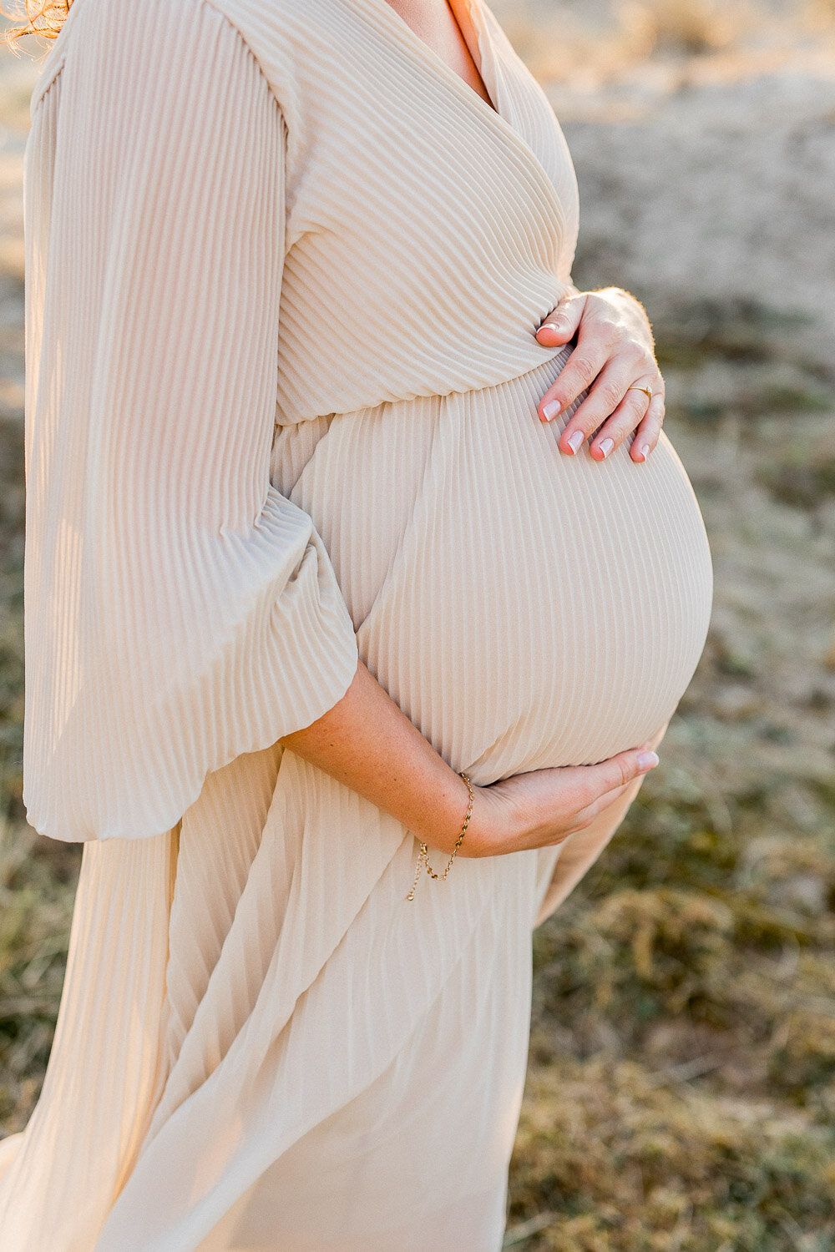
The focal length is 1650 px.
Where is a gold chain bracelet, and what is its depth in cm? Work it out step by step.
Location: (458, 843)
Opposite edges: (411, 899), (474, 793)
Size in pixels = sqrt((474 - 411)^2 + (899 - 793)^2) = 123 px
True size: about 9.5 cm
Distance = focal length * true size / size in pixels = 1650 * 9.5 / 123 = 127.4 cm
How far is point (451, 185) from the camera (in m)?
1.14
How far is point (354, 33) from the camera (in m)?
1.12
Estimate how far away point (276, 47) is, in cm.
104.5
